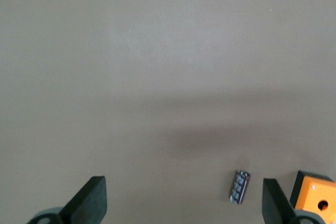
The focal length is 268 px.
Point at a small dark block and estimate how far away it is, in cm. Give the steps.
Pixel: (240, 187)
Edges: (234, 202), (244, 171)
Span in the image = sqrt((244 - 234)**2 + (202 - 171)**2) = 33 px
True span ~ 6.7 cm
Distance = focal length * true span / span in the image = 268 * 6.7 / 33 = 54.4 cm
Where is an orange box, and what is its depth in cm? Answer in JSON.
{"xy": [319, 199], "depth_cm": 51.2}
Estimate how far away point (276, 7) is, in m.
0.535
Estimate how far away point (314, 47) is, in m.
0.546
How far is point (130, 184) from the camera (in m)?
0.557
